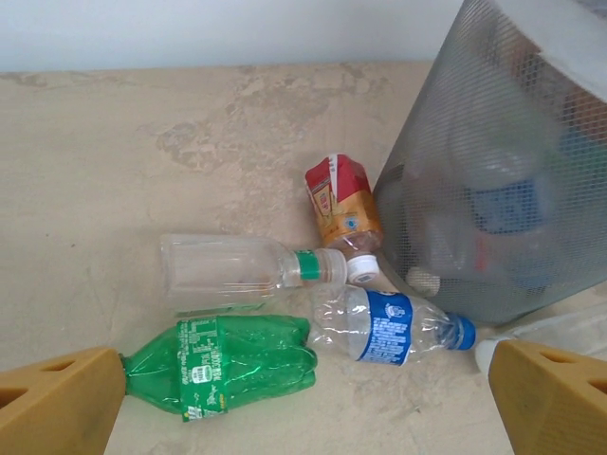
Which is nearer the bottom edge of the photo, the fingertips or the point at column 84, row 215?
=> the fingertips
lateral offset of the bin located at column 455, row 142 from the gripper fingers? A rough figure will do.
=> right: 0.11 m
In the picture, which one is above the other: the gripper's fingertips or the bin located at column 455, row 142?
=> the bin located at column 455, row 142
